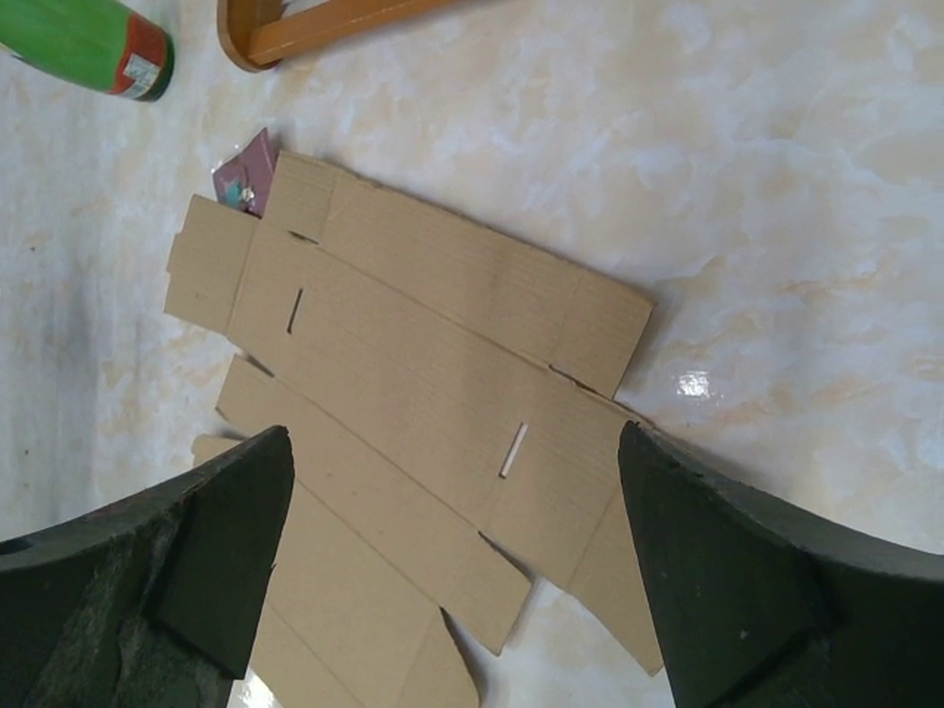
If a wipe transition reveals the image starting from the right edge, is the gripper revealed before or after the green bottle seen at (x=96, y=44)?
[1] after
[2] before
2
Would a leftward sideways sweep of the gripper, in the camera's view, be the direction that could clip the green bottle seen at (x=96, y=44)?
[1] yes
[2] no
1
